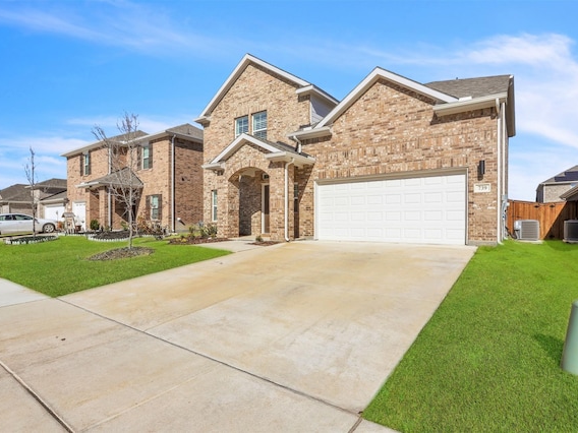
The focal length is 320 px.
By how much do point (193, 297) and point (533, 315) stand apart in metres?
5.40

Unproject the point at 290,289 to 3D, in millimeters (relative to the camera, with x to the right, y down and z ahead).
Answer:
(24, 1409, 6220)

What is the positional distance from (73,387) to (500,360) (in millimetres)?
4320

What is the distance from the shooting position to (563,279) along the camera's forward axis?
6413 millimetres

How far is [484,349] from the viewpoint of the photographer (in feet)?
11.7

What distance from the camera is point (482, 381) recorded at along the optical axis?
2988mm

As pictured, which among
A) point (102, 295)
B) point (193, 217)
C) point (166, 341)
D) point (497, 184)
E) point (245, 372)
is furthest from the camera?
point (193, 217)

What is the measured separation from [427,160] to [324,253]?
4.81m

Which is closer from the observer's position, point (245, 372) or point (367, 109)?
point (245, 372)

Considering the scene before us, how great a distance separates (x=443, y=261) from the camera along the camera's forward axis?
7.83 metres

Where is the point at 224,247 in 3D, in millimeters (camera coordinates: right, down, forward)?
(-2386, 1136, 11766)

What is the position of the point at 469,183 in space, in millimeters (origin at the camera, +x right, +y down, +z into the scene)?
(5719, -1054, 10223)

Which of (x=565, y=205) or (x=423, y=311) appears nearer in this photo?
(x=423, y=311)

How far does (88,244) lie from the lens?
48.2 feet

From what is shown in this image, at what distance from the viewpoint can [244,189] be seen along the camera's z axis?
1623cm

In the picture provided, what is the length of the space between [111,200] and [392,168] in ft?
64.7

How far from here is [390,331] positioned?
4183mm

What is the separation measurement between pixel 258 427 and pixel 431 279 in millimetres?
4971

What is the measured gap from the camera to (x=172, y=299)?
5975 mm

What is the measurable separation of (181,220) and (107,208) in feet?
21.1

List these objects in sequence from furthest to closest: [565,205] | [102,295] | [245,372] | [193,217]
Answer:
[193,217], [565,205], [102,295], [245,372]

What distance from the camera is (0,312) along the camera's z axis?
555cm
